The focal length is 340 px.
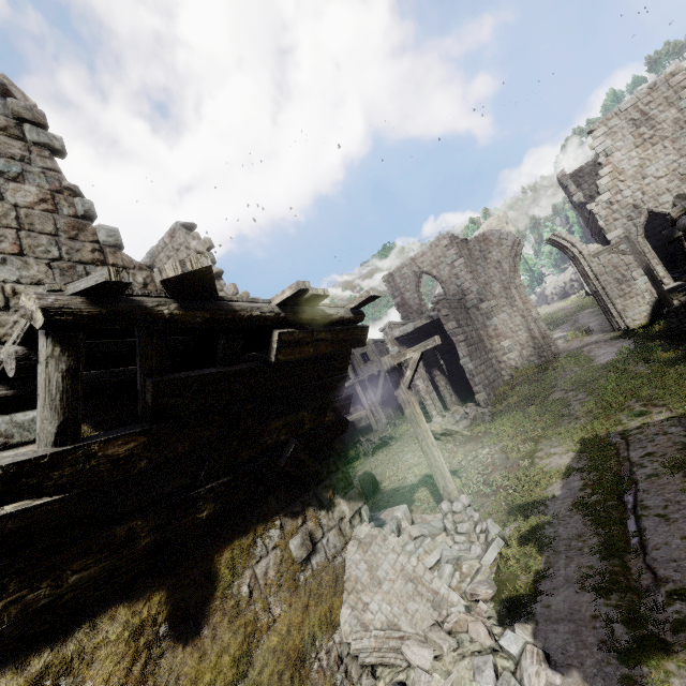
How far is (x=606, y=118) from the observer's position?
18.8 metres

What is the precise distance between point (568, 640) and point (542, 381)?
48.4 ft

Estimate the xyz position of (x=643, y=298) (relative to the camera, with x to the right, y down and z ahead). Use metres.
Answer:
(16.28, -2.41, 18.58)

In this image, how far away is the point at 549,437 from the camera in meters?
11.1

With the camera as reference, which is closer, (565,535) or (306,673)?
(306,673)

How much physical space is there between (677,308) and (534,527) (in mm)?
13372

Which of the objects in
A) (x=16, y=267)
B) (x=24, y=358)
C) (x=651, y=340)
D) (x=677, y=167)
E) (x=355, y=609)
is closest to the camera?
(x=24, y=358)

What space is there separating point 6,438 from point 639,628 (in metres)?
7.69

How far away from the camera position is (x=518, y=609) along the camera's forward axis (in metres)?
5.49

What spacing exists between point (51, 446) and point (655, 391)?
47.0ft

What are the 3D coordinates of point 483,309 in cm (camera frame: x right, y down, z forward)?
(937, -225, 2281)

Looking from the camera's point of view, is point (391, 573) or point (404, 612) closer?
point (404, 612)

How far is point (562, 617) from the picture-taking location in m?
5.02

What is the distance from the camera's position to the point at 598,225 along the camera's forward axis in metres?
19.5

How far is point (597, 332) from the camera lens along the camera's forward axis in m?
21.4

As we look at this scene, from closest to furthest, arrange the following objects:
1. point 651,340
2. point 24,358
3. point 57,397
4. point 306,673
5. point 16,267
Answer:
point 57,397
point 24,358
point 16,267
point 306,673
point 651,340

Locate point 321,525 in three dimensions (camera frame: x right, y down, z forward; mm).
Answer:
(-402, 3347, 6281)

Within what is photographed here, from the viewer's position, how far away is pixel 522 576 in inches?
245

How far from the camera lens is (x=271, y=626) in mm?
4820

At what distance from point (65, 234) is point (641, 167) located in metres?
25.0

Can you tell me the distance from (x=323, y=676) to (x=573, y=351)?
2058 centimetres

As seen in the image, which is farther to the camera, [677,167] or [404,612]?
[677,167]

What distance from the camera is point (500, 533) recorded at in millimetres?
7551
